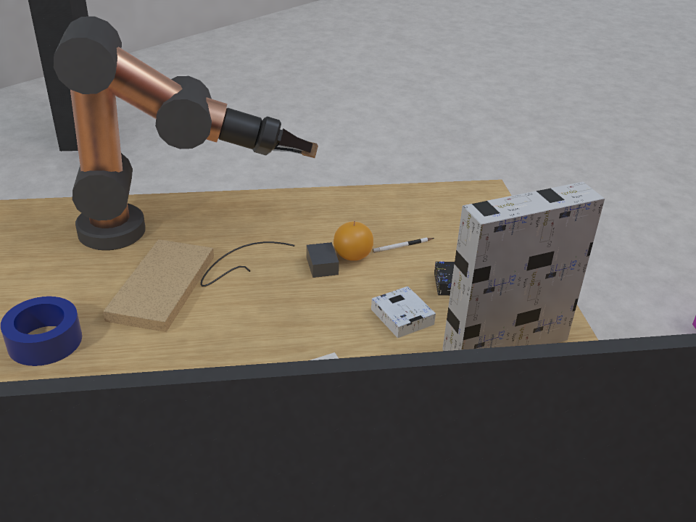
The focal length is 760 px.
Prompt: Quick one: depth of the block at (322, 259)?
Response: 1.40 m

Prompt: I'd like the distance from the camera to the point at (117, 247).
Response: 1.45 m

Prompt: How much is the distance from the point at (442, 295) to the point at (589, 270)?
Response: 1.34 m

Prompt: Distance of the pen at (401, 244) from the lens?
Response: 1.48 m

